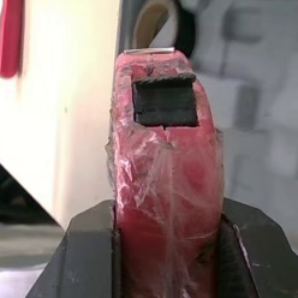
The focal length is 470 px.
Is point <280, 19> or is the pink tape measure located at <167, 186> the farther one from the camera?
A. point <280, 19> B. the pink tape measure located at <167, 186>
A

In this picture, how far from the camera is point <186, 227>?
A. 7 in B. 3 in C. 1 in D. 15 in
B

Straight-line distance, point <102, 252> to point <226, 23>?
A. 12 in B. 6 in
B

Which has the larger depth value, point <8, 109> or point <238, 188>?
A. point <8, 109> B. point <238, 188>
A

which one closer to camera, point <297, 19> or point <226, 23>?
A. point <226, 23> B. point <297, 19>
B

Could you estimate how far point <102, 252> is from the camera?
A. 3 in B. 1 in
A

